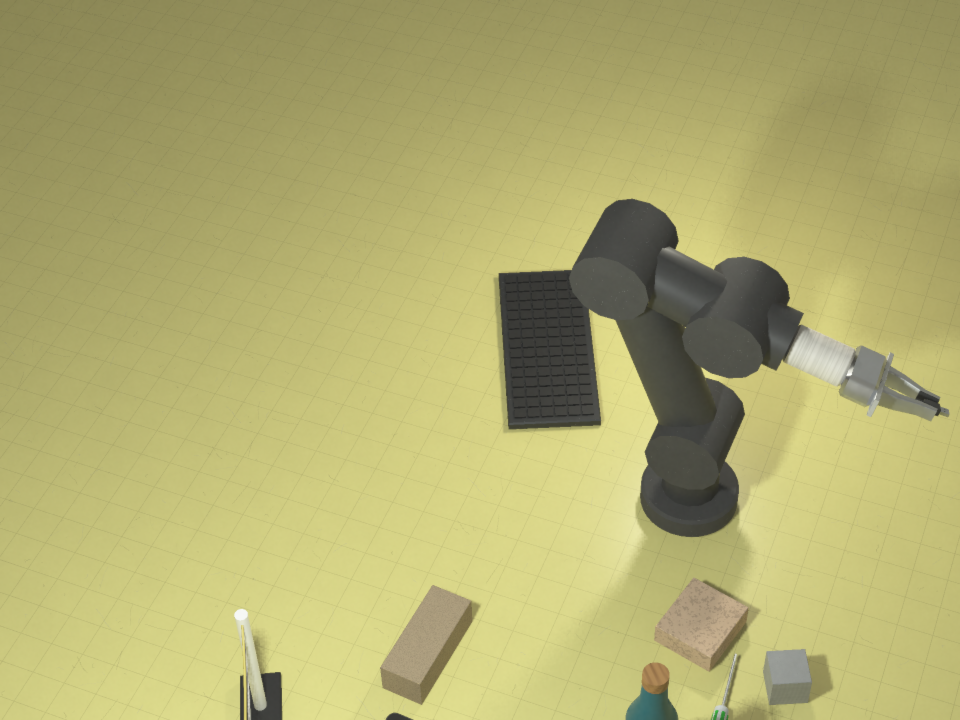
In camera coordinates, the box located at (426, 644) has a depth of 2.2 metres.
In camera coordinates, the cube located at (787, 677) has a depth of 2.2 metres.
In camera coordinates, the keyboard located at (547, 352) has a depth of 2.6 metres.
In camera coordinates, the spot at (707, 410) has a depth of 2.3 metres.
